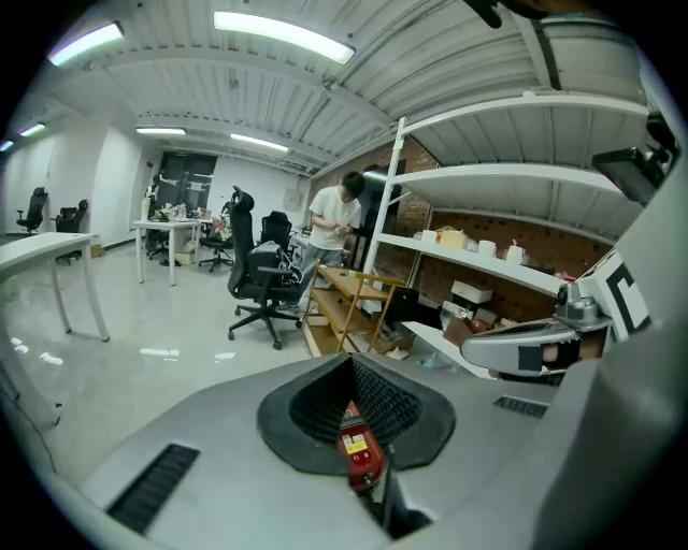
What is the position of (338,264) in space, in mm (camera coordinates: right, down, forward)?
(-115, -109, 1681)

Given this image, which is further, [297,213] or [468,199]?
[297,213]

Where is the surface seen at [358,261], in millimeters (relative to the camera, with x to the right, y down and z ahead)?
(116, -171, 2019)

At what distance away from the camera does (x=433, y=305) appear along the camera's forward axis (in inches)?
54.13

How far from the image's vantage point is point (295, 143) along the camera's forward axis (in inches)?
116.57

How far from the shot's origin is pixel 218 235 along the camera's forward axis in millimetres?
2306

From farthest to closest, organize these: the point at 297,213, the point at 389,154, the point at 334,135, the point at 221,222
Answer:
the point at 297,213 → the point at 334,135 → the point at 221,222 → the point at 389,154

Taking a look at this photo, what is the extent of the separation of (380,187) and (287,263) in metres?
1.133

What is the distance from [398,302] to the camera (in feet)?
3.278

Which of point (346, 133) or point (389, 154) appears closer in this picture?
point (389, 154)

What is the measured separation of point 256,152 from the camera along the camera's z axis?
10.433 feet

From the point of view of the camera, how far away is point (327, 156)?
3.404m

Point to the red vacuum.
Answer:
(360, 450)

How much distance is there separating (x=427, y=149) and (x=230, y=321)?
2310 millimetres

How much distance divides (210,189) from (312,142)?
10.268 ft

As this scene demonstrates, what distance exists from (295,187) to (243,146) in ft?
6.141

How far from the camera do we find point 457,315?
0.661 metres

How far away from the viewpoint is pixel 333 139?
108.56 inches
